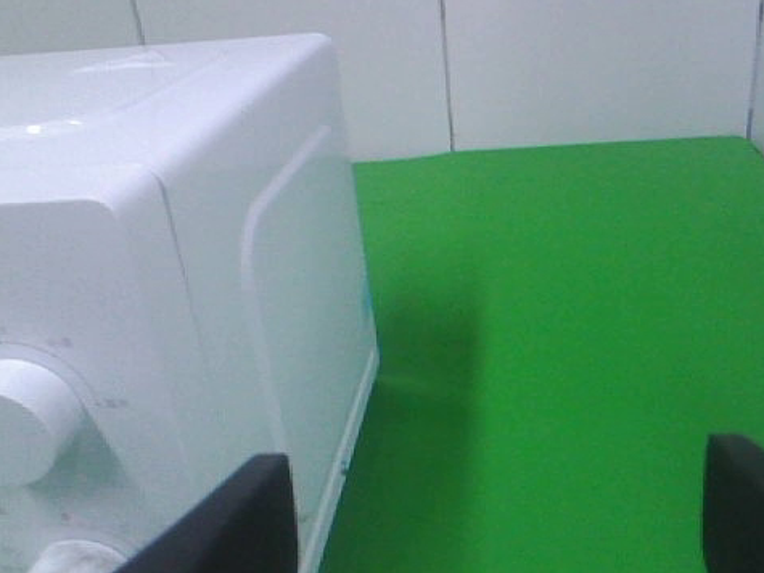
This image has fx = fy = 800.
| left/right shift for the round button at 26,414 (metres; positive means right) | -0.133 |
| remaining stroke from the fingertips to the round button at 26,414 (metres) | 0.110 |
